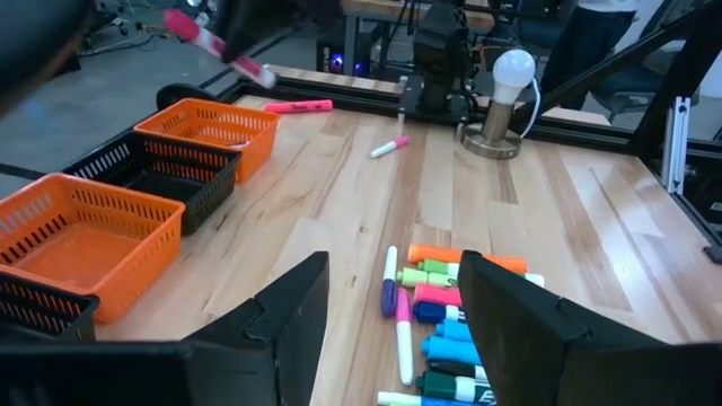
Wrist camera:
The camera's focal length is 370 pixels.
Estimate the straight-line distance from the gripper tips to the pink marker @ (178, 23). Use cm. 31.4 cm.
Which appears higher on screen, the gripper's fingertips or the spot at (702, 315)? The gripper's fingertips.
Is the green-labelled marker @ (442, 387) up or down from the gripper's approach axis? Down.
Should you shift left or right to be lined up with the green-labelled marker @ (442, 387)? Right.
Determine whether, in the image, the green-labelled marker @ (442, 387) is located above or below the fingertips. Below.
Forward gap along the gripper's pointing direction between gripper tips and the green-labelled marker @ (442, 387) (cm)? 10.8 cm.
